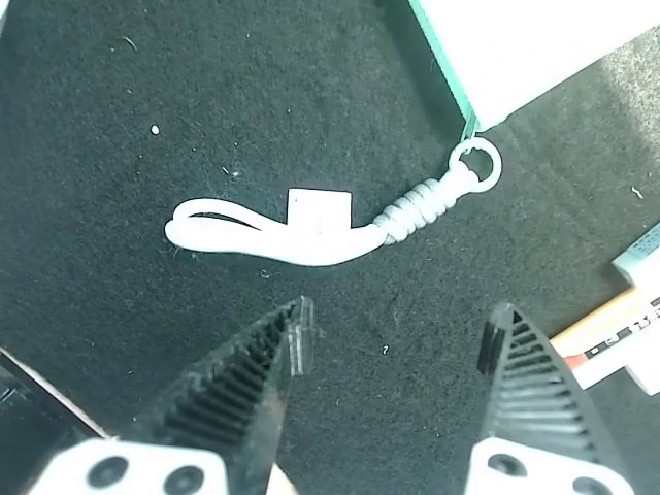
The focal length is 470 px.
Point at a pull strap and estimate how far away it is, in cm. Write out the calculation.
Position in the image: (277, 232)
Opposite edges: (186, 248), (498, 180)
Size in pixels = √((498 − 186)² + (248 − 180)²) = 319 px
Real size ≈ 15.2 cm
Depth = focal length × real size / size in pixels = 470 × 15.2 / 319 = 22.4 cm
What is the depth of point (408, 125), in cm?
21.5
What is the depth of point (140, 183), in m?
0.216
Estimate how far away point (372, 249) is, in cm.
22.5
